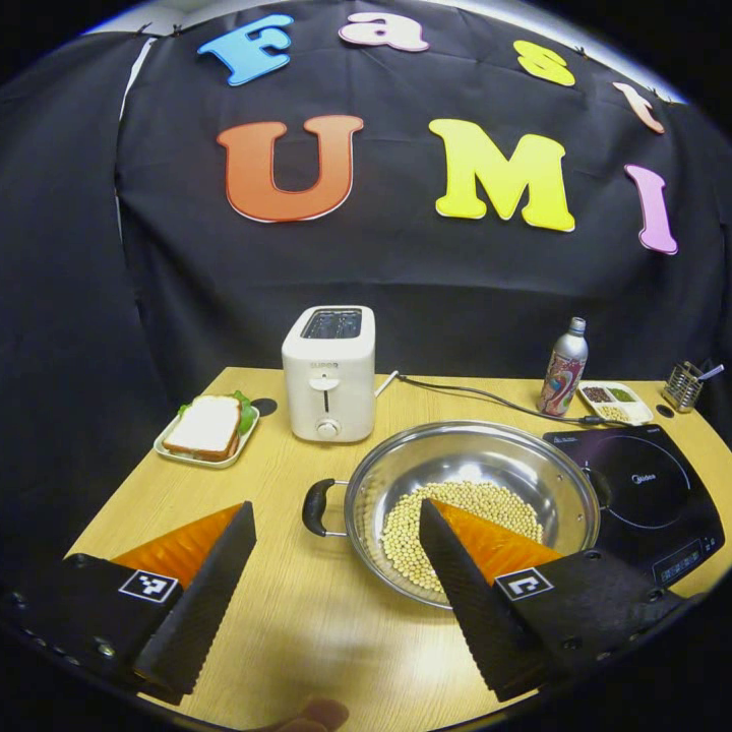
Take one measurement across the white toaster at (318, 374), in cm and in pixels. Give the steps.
Physical size: about 11.1 cm
Edge pixels: (285, 374), (374, 374)
Size in the image = 374 - 285 = 89 px
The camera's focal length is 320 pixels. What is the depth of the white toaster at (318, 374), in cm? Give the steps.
Distance from the camera = focal length * physical size / size in the image = 320 * 11.1 / 89 = 39.9 cm
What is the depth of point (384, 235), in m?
0.609
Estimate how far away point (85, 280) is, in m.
0.485
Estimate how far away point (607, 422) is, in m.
0.409
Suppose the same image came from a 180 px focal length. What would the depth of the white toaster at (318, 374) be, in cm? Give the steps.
Distance from the camera = focal length * physical size / size in the image = 180 * 11.1 / 89 = 22.4 cm
